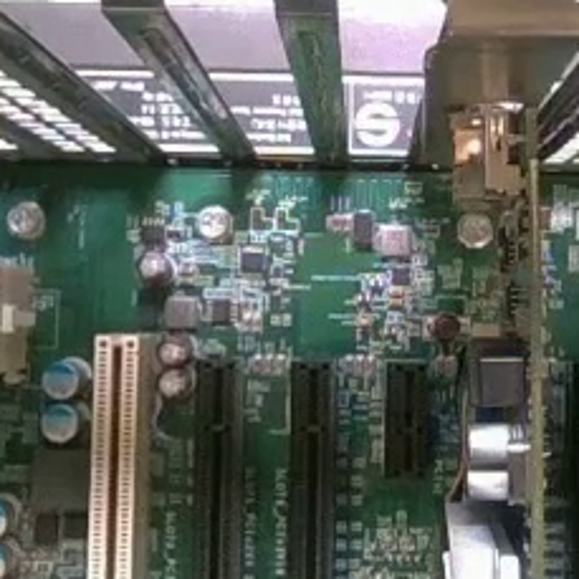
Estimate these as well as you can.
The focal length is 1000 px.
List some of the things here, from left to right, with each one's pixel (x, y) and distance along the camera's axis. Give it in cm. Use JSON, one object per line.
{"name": "cylindrical capacitor", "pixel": [64, 380], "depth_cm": 21.5}
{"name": "cylindrical capacitor", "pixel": [64, 423], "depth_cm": 21.3}

